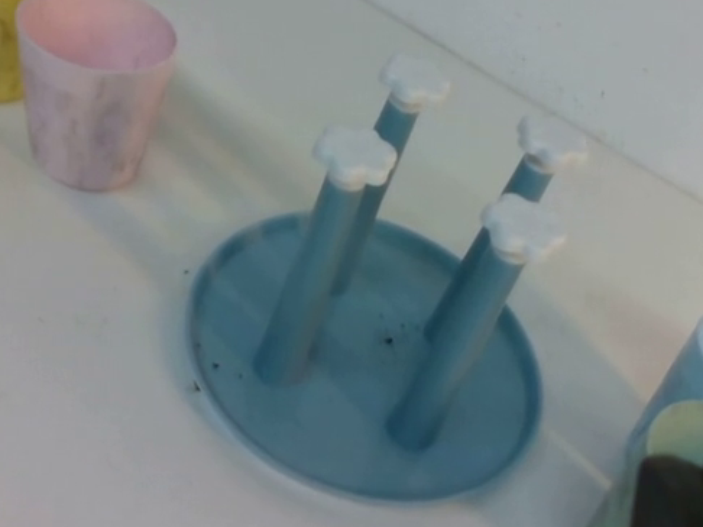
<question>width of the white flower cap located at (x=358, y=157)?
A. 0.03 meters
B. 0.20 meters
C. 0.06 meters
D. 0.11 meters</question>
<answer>A. 0.03 meters</answer>
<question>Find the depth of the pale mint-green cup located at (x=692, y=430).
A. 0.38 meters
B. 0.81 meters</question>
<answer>A. 0.38 meters</answer>
